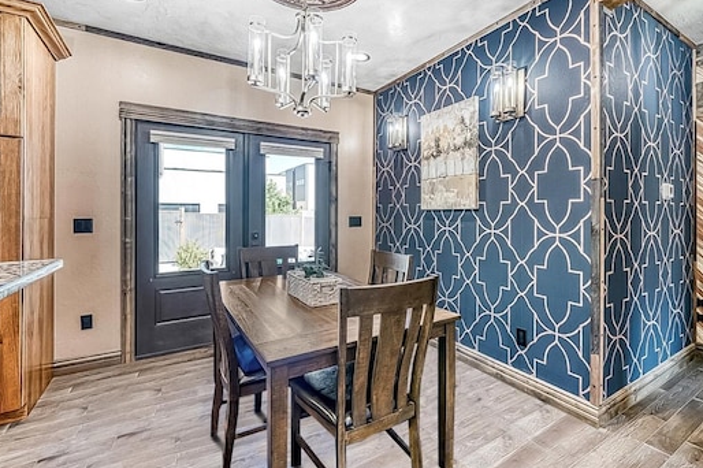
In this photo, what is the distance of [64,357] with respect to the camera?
3.20m

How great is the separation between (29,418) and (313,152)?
3.04 m

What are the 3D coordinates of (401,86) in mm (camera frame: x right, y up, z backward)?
(557, 1580, -4066)

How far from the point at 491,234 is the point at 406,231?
1.18 metres

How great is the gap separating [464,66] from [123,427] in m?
3.58

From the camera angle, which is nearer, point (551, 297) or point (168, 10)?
point (551, 297)

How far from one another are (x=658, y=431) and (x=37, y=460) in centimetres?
339

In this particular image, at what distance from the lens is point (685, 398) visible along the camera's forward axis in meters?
2.39

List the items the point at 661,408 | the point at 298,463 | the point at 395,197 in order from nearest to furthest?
the point at 298,463
the point at 661,408
the point at 395,197

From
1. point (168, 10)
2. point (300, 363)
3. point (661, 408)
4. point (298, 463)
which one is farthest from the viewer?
point (168, 10)

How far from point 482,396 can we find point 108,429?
235 cm

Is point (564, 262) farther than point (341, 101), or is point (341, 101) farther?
point (341, 101)

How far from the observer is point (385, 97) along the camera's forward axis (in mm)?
4342

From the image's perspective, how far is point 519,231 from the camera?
106 inches

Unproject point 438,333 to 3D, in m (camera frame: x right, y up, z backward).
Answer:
(0.42, -0.47, -1.77)

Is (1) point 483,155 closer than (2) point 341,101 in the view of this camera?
Yes

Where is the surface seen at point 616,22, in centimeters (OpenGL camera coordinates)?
(169, 134, -228)

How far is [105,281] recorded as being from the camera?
3320mm

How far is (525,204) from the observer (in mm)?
2632

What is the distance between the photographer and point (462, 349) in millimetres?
3204

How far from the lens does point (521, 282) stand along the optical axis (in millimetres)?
2657

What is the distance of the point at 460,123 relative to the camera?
127 inches

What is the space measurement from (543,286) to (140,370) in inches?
127
